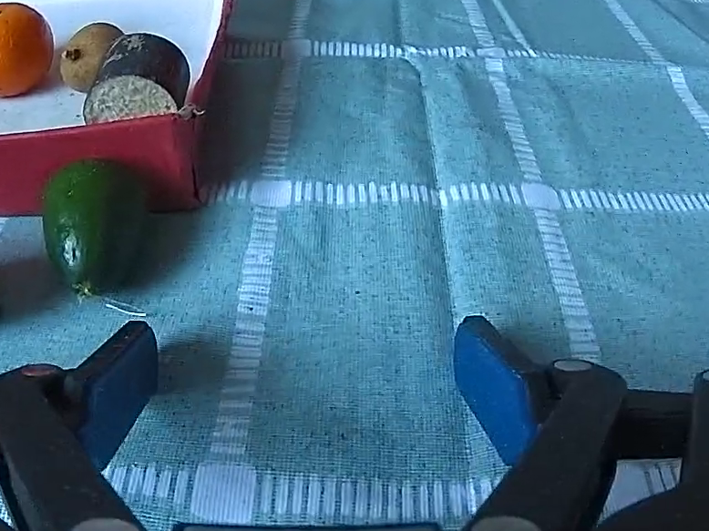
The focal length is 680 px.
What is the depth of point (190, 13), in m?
0.335
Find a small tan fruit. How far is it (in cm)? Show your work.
Pixel: (73, 65)
Edge pixels: (66, 84), (103, 23)
Size in the image = √((103 − 66)² + (84 − 23)²) = 71 px
Real size ≈ 2.9 cm
Depth = focal length × real size ÷ size in the image = 680 × 2.9 ÷ 71 = 27.8 cm
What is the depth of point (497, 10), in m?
0.348
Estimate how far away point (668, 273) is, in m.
0.186
